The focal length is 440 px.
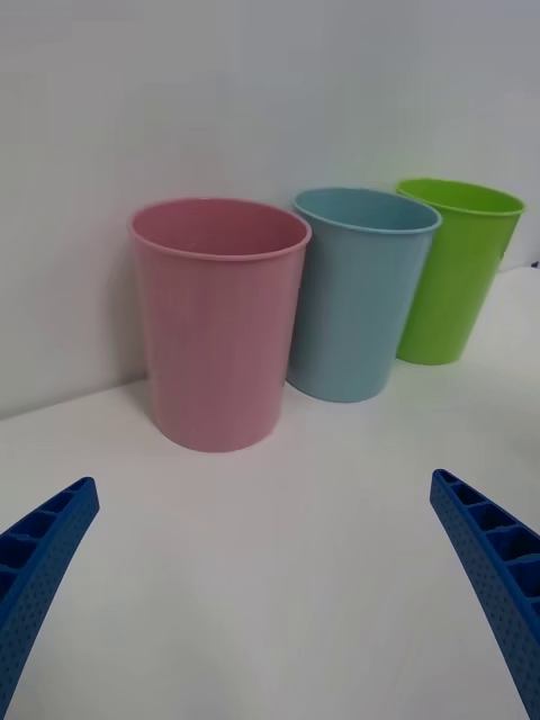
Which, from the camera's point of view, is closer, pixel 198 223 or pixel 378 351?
pixel 198 223

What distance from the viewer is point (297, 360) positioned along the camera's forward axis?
561mm

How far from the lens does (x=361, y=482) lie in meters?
0.458

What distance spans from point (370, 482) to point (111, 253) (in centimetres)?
35.9

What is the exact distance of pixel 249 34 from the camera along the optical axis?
415mm

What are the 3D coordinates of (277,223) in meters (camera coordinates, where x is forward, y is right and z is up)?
(0.455, 0.009, 0.143)

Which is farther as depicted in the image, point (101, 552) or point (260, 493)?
point (260, 493)

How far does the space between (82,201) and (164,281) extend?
133mm

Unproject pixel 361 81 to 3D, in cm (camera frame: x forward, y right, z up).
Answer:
(50.5, 10.8, 32.4)

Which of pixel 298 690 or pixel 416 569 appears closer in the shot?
pixel 298 690

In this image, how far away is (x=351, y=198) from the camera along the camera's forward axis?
1.800 feet

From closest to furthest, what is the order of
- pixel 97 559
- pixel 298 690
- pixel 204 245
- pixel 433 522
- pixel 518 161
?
pixel 298 690 → pixel 97 559 → pixel 433 522 → pixel 204 245 → pixel 518 161

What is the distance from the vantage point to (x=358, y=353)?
0.522 m

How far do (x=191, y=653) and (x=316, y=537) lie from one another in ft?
0.458

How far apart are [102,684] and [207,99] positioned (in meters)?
0.492

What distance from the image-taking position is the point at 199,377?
16.48 inches

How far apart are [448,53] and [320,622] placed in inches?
25.77

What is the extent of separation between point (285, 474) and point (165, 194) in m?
0.315

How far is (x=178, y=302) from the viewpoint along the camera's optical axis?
37.3 cm

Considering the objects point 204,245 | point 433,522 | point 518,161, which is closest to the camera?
point 433,522

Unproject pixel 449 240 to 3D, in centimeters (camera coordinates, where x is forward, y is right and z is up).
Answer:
(54.0, 22.2, 15.0)

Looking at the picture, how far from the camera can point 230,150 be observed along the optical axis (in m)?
0.464

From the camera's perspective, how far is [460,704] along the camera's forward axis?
294mm
